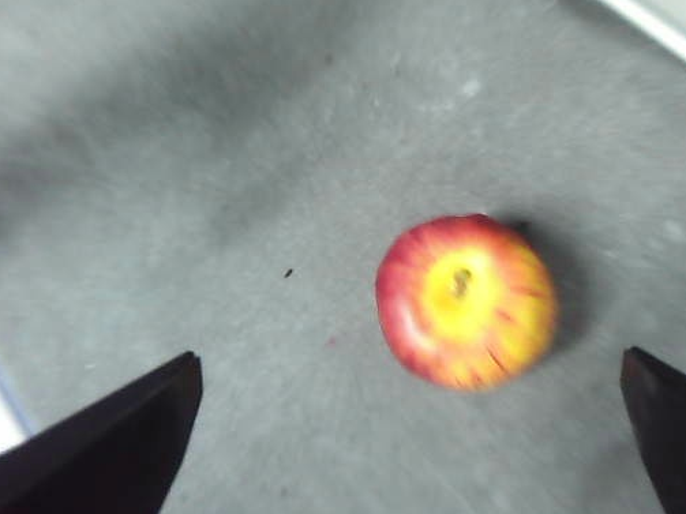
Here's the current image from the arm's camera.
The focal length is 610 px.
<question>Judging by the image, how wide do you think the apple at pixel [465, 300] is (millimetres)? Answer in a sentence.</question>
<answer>The true width of the apple at pixel [465, 300] is 71 mm.</answer>
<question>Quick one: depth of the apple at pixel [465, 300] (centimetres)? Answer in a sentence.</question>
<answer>The range from the camera to the apple at pixel [465, 300] is 23.5 cm.</answer>
